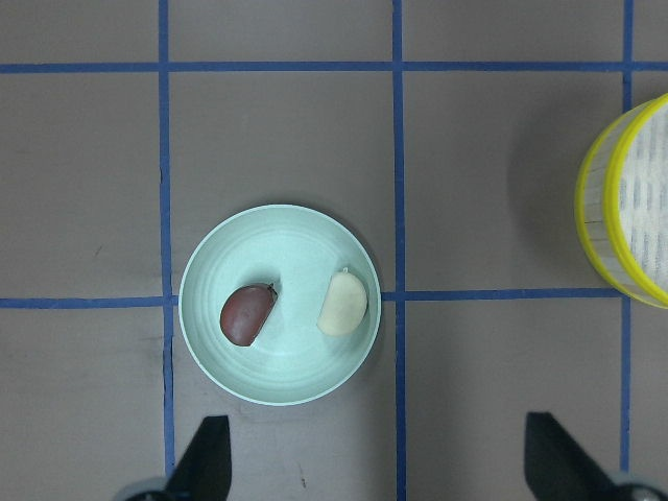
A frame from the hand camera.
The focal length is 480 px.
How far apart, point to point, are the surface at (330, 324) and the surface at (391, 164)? ~178 mm.
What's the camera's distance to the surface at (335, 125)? ~505 mm.
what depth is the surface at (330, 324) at ~468 mm.
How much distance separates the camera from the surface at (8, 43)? ~493 mm.
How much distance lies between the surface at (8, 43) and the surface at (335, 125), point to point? ~347 mm.
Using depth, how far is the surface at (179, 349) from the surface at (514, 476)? ~380 mm.
